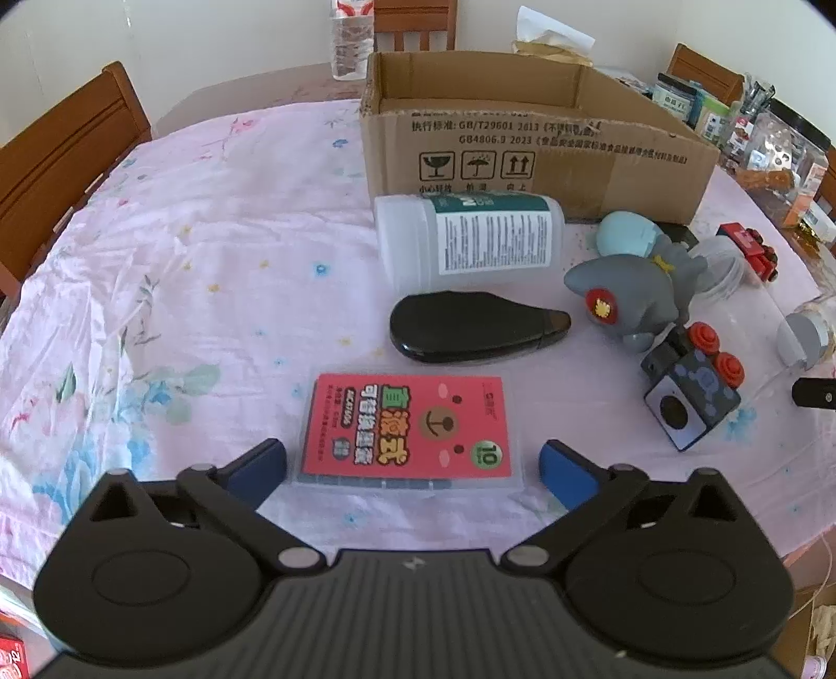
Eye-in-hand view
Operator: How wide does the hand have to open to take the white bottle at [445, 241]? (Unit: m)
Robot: 0.043 metres
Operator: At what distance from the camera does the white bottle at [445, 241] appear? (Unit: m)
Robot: 0.156 metres
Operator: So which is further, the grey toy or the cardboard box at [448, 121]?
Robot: The cardboard box
